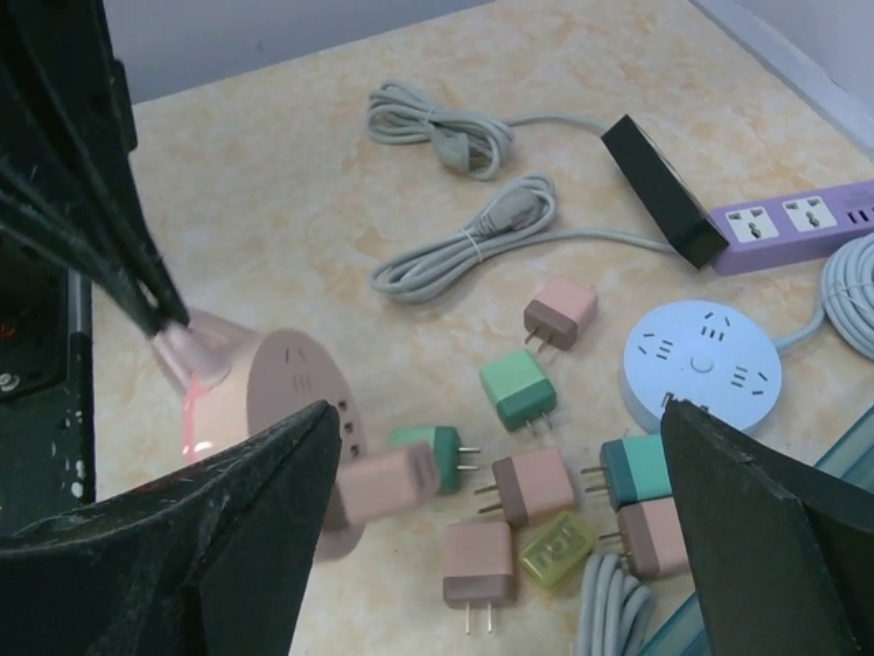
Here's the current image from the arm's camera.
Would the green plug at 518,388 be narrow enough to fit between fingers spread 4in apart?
yes
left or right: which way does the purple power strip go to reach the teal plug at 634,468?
left
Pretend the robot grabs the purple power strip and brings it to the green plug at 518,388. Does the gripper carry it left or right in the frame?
left
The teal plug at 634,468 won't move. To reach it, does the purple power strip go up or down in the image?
down
